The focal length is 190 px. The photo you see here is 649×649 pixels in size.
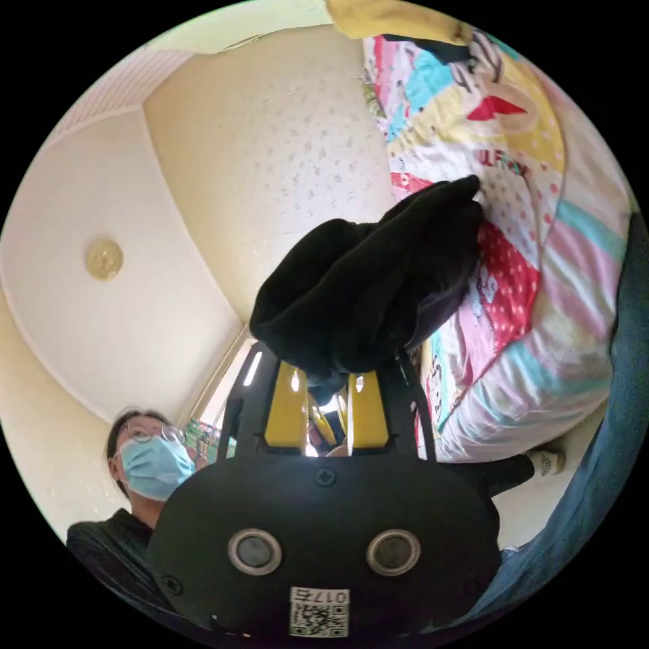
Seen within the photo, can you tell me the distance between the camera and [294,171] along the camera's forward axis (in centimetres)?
114.0

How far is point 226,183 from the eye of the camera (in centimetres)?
125.7

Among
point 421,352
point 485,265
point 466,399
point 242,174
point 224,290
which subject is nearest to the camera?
point 485,265

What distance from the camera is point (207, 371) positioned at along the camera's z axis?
2.51 meters

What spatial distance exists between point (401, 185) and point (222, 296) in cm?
246.1

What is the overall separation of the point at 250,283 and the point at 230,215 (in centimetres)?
84.1

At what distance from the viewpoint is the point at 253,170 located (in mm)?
1160

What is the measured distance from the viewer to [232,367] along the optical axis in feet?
9.12

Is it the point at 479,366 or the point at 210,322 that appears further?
the point at 210,322

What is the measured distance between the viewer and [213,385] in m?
2.50

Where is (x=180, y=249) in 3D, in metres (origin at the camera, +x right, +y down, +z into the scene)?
(-1.595, -0.905, 1.654)

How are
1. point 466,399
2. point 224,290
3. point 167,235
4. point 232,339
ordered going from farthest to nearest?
point 232,339, point 224,290, point 167,235, point 466,399

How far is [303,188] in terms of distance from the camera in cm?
123.5

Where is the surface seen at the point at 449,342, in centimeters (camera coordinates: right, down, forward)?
(26.6, 2.6, 34.7)

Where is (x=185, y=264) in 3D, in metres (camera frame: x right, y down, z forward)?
(-1.594, -0.755, 1.778)

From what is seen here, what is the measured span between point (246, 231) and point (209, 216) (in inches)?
18.21

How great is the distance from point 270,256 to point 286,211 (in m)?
0.52

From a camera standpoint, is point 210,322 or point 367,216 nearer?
point 367,216

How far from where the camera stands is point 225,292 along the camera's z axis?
7.781 feet

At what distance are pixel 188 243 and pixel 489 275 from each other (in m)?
2.50

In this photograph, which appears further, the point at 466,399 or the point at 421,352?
the point at 421,352

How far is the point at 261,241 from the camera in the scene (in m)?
1.68

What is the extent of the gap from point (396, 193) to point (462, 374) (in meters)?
1.27
